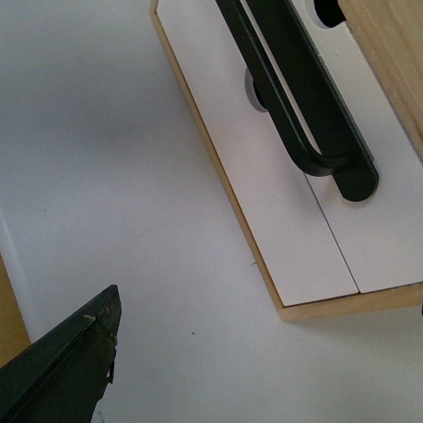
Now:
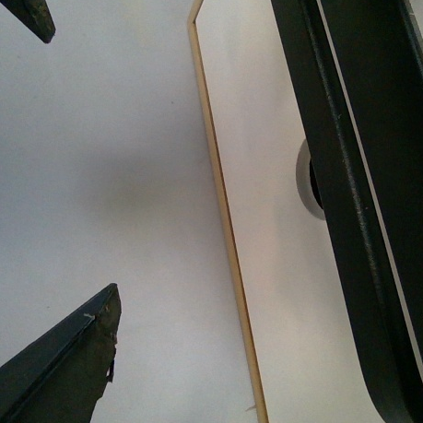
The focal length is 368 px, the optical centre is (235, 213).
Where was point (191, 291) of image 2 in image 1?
[196, 195]
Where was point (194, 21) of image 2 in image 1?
[155, 11]
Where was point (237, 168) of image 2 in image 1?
[209, 105]
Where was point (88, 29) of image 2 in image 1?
[82, 31]
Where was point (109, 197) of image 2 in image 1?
[127, 143]
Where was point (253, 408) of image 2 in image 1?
[255, 263]
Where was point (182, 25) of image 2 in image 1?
[146, 16]
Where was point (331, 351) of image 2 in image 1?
[287, 186]
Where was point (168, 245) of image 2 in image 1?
[174, 168]
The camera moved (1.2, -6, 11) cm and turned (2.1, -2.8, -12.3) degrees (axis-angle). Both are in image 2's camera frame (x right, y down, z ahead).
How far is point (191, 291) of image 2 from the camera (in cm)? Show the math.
Match in image 1: (196, 195)
Lens distortion: small
Without the rotation = (196, 195) rotated by (-2.1, 2.8, 12.3) degrees = (217, 203)
Parallax in y = 203 - 291 = -88 px
Pixels from centre = 203 - 213 = -10 px
Depth = (focal length · move down - pixels from centre · move ahead) / parallax = (368 · (-6) - (-10) · 11) / (-88) = (-2208 - (-110)) / (-88) = -2098 / (-88) = 23.8 cm
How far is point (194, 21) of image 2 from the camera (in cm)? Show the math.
Match in image 1: (155, 11)
Lens distortion: small
Without the rotation = (155, 11) rotated by (-2.1, 2.8, 12.3) degrees = (217, 19)
Parallax in x = 217 - 194 = 23 px
Pixels from centre = 217 - 235 = -18 px
Depth = (focal length · move right - pixels from centre · move ahead) / parallax = (368 · 1.2 - (-18) · 11) / 23 = (441.6 - (-198)) / 23 = 639.6 / 23 = 27.8 cm
